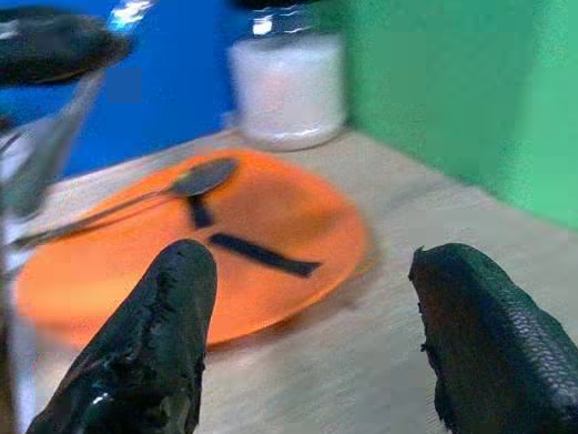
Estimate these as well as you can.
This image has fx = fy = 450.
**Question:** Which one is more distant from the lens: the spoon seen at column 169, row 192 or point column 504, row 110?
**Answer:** the spoon seen at column 169, row 192

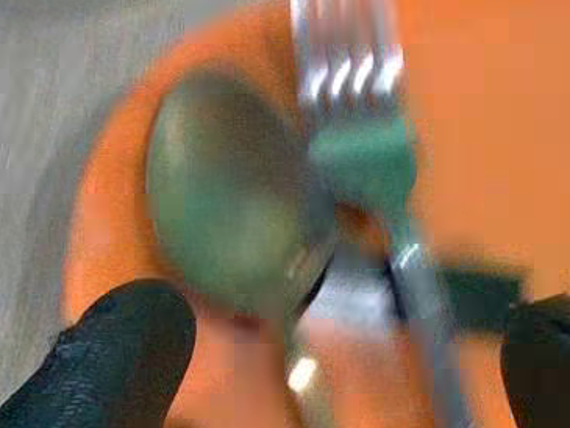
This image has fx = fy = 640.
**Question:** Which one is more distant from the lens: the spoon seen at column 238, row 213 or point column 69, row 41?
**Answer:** point column 69, row 41

